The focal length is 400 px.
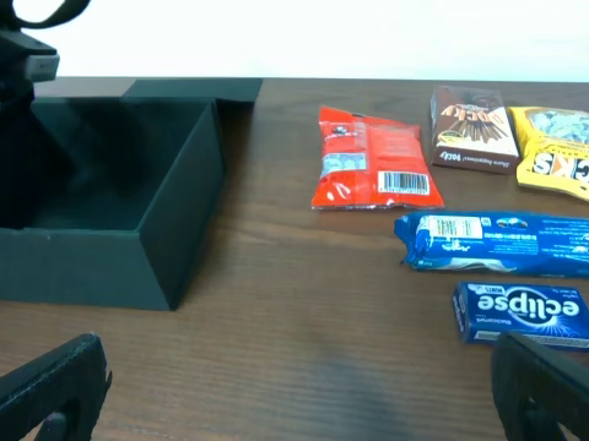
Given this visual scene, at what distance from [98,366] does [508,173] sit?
0.396m

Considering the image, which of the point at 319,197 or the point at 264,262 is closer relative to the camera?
the point at 264,262

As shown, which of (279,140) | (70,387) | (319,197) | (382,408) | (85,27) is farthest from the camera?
(85,27)

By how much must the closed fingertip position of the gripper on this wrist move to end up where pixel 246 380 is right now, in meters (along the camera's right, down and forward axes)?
(-0.029, 0.065, 0.151)

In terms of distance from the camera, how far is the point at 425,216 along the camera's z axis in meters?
0.286

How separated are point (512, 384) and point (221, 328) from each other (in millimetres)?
215

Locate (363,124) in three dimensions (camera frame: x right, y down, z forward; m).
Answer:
(0.074, -0.103, 0.426)

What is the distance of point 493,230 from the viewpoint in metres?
0.276

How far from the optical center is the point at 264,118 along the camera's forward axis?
1.649 ft

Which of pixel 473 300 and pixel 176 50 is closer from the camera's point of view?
pixel 473 300

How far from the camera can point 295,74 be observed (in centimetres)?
60.9

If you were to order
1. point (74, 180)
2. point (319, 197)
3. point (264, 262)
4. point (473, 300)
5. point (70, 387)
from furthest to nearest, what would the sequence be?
point (74, 180) → point (319, 197) → point (264, 262) → point (473, 300) → point (70, 387)

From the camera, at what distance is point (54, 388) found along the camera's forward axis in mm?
76

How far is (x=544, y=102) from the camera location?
1.642ft

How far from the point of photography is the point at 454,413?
0.741ft

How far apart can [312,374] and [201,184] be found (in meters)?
0.175

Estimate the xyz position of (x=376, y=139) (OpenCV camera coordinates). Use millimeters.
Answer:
(80, -81, 393)

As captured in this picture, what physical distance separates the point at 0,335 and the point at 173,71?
0.479m

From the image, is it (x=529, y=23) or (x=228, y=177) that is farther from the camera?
(x=529, y=23)

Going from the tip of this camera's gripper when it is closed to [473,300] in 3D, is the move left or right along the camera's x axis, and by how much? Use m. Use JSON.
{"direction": "right", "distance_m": 0.114}

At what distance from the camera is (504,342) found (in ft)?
0.298

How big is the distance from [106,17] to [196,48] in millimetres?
141

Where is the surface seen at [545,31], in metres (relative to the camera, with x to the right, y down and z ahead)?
(0.331, -0.250, 0.521)

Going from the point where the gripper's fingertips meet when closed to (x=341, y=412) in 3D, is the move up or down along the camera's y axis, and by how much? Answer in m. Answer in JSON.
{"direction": "down", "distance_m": 0.077}

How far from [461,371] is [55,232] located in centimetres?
26.0

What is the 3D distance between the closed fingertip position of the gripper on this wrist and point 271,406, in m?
0.158

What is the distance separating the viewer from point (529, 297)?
252mm
